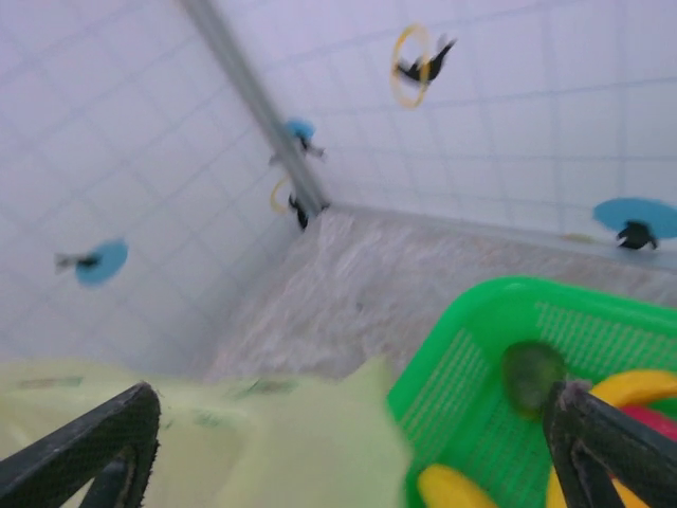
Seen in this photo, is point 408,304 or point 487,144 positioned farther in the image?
point 408,304

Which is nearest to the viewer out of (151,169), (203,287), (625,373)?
(625,373)

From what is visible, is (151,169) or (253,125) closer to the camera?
(151,169)

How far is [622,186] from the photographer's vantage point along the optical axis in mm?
449

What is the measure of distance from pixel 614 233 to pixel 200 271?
640mm

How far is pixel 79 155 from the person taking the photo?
0.587 metres

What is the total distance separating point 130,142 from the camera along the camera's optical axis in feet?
2.064

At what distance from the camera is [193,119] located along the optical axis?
2.252 feet

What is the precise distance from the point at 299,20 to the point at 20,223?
471 millimetres

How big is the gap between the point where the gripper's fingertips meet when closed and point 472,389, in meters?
0.360

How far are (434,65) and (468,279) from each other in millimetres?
271

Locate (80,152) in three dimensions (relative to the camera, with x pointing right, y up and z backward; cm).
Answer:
(-37.5, 14.6, -58.7)

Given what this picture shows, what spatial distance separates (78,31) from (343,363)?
0.574 metres

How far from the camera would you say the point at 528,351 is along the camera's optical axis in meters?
0.374

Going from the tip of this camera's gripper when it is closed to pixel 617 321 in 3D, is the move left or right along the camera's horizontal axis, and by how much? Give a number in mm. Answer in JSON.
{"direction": "right", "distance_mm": 223}

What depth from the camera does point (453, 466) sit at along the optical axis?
387mm

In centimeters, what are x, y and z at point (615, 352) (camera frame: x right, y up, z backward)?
(23.3, -8.4, -35.0)

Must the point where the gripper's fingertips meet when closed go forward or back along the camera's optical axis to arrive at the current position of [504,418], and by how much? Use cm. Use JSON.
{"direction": "forward", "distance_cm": 30.4}

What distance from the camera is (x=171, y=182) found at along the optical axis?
68.3 centimetres

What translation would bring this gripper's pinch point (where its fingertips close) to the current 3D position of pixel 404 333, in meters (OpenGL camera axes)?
(0.077, -0.066, -0.433)

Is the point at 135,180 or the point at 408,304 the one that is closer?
the point at 408,304

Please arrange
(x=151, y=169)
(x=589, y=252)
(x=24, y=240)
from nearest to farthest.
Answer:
(x=589, y=252) < (x=24, y=240) < (x=151, y=169)

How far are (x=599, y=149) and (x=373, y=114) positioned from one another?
0.302m

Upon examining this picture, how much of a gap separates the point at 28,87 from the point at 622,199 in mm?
745

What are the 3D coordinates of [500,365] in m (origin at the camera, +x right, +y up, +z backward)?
(0.152, -0.106, -0.394)

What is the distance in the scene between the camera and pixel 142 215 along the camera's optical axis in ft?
2.170

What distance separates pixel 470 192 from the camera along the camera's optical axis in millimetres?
603
